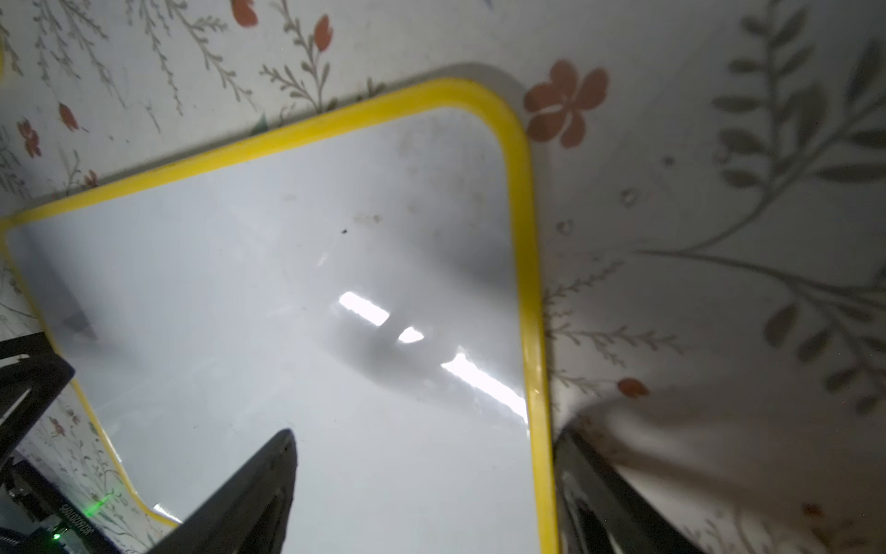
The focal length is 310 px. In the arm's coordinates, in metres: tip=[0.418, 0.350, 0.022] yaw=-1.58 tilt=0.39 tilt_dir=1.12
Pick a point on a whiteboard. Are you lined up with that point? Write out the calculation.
Whiteboard: pixel (288, 240)
Spot straight below the gripper: (442, 423)
Gap right in the image ≈ -0.055 m
Gap up in the image ≈ 0.055 m
Image right, in the arm's axes = (cos(yaw), sin(yaw)) = (cos(-1.58), sin(-1.58)) = (-0.009, -1.000)
Image up, in the arm's axes = (-sin(yaw), cos(yaw)) = (1.000, -0.009)
Move = gap right * image right + gap up * image up = -0.055 * (-0.009, -1.000) + 0.055 * (1.000, -0.009) = (0.055, 0.055) m
Goal = tip + move = (0.418, 0.350) + (0.055, 0.055) = (0.473, 0.405) m
Distance to move = sqrt(0.055^2 + 0.055^2) = 0.078 m
Lined up (within 0.02 m)? 0.078 >= 0.02, so no
